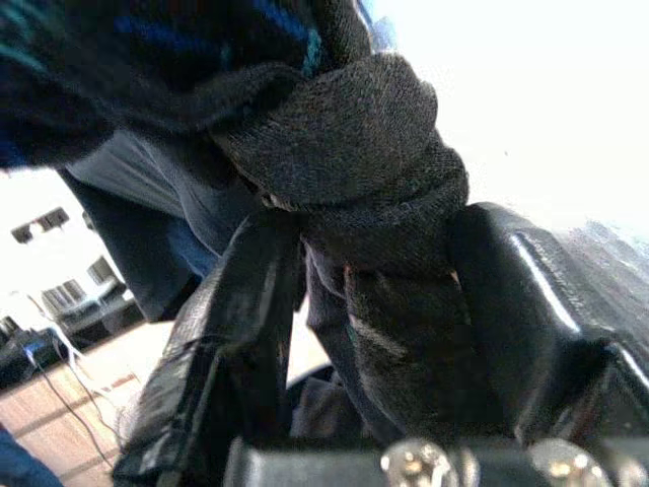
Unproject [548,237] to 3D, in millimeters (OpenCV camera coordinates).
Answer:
(38, 0, 70)

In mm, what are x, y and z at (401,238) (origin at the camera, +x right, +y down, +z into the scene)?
(17, 0, 90)

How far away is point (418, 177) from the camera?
0.086m

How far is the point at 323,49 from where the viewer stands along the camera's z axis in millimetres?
68

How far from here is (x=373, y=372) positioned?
0.103 m

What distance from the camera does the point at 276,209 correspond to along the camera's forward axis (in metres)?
0.088

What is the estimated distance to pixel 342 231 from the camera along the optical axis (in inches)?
3.52

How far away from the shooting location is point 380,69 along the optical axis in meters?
0.071

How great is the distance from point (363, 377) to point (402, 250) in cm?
3.9

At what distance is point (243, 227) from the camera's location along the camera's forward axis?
84 millimetres

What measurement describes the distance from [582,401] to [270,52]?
0.070 meters

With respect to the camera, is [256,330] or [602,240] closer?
[256,330]

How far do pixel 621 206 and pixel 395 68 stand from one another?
6.5 centimetres

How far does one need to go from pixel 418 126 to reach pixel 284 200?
0.031 metres

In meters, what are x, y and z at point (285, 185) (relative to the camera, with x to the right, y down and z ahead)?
(-0.008, -0.010, 0.079)

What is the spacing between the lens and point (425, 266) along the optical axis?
0.091 m

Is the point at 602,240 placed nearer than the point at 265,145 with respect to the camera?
No

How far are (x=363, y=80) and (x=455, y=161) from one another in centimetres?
3.3

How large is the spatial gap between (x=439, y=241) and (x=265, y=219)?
0.125 ft

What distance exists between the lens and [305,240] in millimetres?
93
